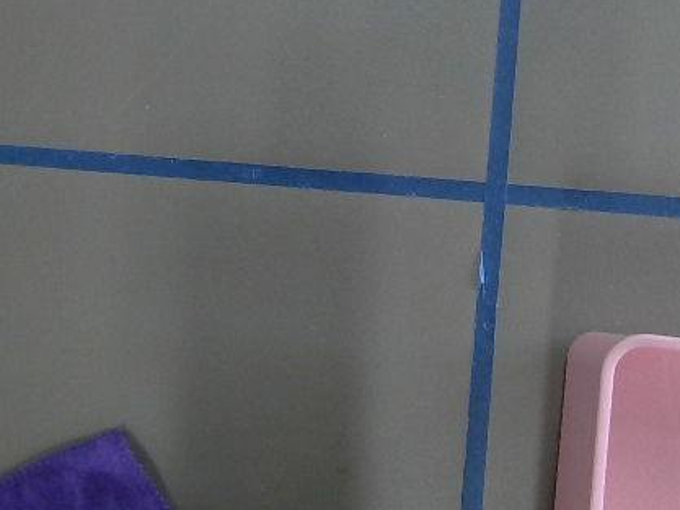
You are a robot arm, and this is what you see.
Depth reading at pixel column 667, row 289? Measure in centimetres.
35.8
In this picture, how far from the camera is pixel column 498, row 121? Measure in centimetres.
36.5
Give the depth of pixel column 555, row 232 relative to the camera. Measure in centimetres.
36.3
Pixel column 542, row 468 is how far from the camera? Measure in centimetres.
36.5
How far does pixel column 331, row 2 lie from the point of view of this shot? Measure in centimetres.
37.3
